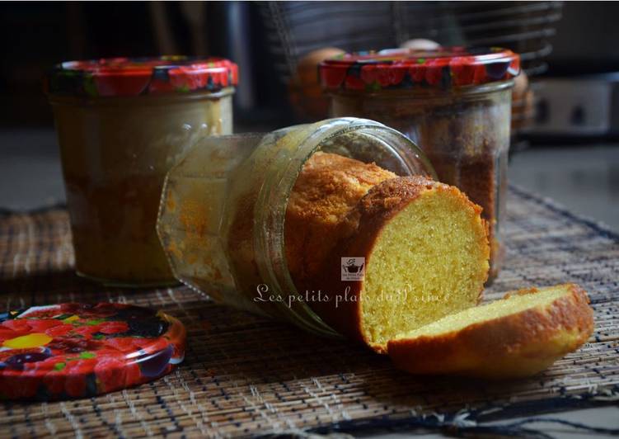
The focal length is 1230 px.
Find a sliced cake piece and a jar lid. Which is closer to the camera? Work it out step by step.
Sliced cake piece: pixel (499, 335), depth ~ 41.8 cm
Jar lid: pixel (418, 68), depth ~ 49.7 cm
Comparison: 41.8 < 49.7
Closer: sliced cake piece
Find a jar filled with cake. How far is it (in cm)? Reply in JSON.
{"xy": [323, 229], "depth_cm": 45.9}
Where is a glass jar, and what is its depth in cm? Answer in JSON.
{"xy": [254, 210], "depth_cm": 46.7}
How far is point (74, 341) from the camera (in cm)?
45.2
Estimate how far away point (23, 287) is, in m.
0.560
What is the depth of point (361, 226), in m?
0.449
